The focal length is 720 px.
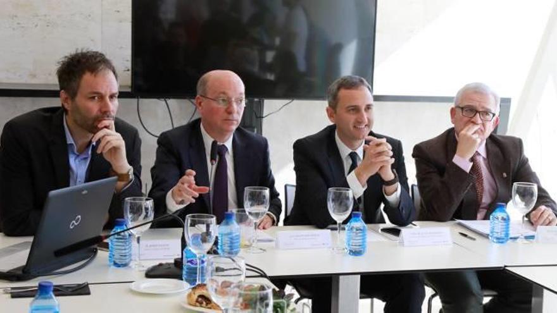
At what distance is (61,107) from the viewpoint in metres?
3.08

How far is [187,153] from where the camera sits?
10.5 feet

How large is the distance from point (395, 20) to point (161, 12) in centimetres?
179

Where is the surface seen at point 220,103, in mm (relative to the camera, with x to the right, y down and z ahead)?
(-263, -242, 3285)

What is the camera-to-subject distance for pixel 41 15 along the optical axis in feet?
14.9

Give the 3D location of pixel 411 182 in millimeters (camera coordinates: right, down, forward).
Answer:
(1034, 201, 5609)

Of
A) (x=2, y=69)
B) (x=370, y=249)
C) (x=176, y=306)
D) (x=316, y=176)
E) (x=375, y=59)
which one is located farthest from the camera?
(x=375, y=59)

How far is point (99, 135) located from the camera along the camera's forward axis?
9.46 ft

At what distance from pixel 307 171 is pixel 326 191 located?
0.45 ft

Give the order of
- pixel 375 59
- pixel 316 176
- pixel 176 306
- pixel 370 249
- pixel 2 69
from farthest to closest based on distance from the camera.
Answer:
pixel 375 59, pixel 2 69, pixel 316 176, pixel 370 249, pixel 176 306

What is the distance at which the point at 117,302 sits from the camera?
1.98 metres

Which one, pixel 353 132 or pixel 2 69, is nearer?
pixel 353 132

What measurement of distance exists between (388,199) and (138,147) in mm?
1115

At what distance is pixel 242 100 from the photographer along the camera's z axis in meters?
3.36

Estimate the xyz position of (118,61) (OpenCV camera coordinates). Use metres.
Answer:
(-1.04, -0.62, 4.72)

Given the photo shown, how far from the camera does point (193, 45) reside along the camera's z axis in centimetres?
457

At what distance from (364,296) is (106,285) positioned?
4.51ft

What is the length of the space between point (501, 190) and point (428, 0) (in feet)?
7.42

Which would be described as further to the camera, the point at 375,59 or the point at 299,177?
the point at 375,59

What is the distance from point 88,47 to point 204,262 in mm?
2882

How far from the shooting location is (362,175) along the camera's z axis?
3.04 m

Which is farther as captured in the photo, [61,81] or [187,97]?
[187,97]

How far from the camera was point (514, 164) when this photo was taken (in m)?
3.54
